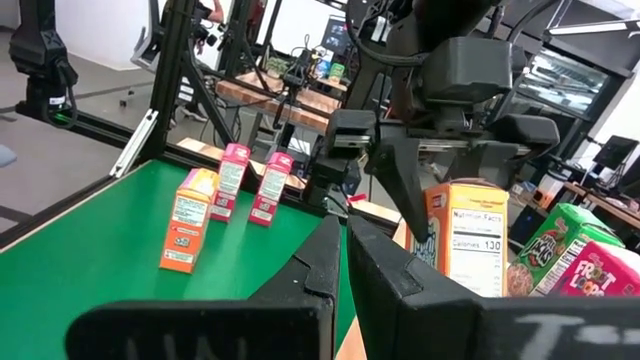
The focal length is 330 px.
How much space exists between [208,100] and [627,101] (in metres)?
5.121

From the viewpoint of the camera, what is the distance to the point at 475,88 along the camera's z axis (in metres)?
0.217

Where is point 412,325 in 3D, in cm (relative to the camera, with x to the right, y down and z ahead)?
(1.6, 2.4, 5.3)

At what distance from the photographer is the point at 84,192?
512 mm

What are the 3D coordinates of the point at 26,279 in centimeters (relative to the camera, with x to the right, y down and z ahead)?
(-31.4, 11.0, 34.9)

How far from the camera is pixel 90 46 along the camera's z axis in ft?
11.448

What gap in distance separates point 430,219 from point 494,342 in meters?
0.200

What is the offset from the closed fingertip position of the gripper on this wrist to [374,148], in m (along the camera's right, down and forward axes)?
(0.035, -0.042, 0.147)

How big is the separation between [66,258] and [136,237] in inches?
3.46

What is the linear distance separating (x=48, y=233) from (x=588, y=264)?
58.8 centimetres

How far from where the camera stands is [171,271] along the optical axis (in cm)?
43.2

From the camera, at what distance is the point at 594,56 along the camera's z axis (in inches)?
154.13

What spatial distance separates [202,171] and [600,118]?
17.227 feet

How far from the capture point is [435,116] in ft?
0.829

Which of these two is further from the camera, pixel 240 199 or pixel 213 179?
pixel 240 199

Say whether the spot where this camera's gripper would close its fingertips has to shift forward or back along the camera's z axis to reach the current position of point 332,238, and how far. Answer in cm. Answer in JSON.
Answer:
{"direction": "back", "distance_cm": 2.3}

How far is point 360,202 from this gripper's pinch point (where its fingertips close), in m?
0.759

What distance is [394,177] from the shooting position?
0.825 feet

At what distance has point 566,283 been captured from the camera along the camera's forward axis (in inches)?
11.02

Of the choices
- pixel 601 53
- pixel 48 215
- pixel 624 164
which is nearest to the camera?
pixel 48 215

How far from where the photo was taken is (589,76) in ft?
13.103

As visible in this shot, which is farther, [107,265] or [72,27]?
[72,27]

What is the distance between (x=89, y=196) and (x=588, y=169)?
4421 mm

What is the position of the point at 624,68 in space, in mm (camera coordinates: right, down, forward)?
(3726, -1328, 3906)

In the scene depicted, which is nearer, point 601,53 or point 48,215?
point 48,215

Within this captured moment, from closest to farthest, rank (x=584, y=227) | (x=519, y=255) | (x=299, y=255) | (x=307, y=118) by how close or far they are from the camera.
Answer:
(x=299, y=255)
(x=584, y=227)
(x=519, y=255)
(x=307, y=118)

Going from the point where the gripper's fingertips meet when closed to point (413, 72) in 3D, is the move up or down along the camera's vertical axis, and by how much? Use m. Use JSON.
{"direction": "up", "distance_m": 0.104}
